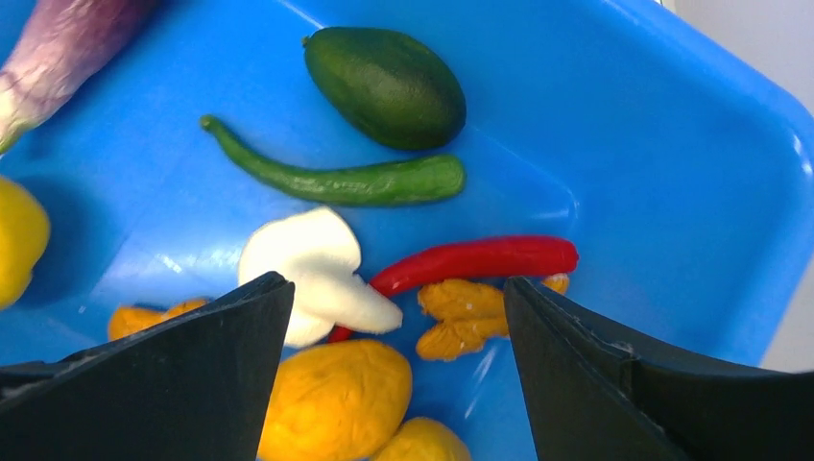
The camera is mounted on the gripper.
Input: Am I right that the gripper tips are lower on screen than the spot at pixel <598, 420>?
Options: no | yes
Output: no
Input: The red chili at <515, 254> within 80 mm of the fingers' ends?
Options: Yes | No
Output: No
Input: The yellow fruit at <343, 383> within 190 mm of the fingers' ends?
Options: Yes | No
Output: Yes
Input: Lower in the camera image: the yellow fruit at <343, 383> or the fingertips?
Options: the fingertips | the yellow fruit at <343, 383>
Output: the yellow fruit at <343, 383>
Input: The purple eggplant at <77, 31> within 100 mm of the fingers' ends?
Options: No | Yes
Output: No
